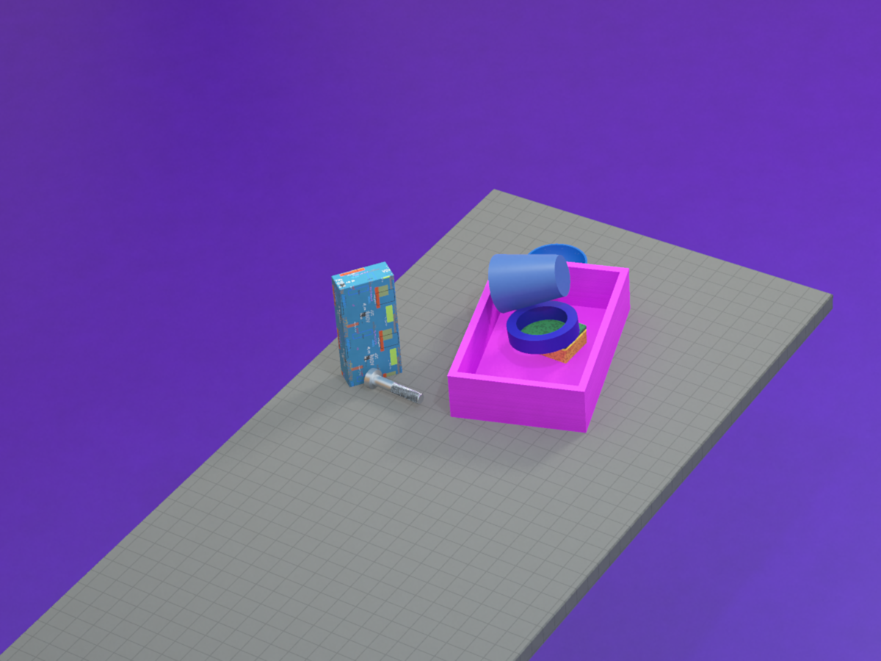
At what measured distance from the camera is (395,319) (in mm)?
4255

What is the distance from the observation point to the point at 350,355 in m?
4.26

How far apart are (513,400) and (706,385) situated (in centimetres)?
29.1

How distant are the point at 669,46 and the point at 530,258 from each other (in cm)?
199.1

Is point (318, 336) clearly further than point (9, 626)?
Yes

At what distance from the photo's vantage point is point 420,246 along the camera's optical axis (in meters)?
5.65

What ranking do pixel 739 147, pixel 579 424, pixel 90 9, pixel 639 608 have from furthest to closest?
pixel 90 9, pixel 739 147, pixel 639 608, pixel 579 424

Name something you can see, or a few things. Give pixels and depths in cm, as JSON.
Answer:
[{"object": "cup", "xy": [526, 280], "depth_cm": 426.4}, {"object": "bolt", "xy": [390, 385], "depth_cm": 425.9}]

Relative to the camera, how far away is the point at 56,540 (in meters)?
5.03

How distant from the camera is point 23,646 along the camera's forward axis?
389.4 centimetres

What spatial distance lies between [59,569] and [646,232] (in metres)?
1.38

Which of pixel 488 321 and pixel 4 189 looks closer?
pixel 488 321

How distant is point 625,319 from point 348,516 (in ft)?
1.90

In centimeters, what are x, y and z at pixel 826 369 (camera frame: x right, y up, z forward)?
(69.3, -7.1, 527.0)

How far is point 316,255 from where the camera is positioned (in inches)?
222.51

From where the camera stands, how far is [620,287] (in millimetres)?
4324

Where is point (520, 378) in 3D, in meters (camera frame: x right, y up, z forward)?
(0.116, -0.070, 4.282)

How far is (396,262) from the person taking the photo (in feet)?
18.43
